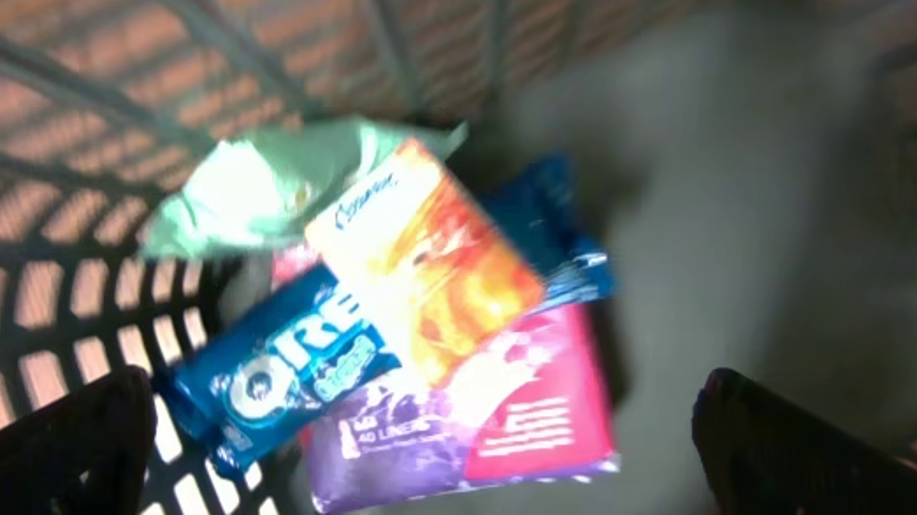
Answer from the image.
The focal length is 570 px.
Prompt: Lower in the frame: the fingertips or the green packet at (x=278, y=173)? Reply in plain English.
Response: In the frame, the fingertips appear lower than the green packet at (x=278, y=173).

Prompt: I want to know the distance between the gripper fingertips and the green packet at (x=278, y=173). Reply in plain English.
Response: The green packet at (x=278, y=173) sits 11.3 centimeters from the gripper's fingertips.

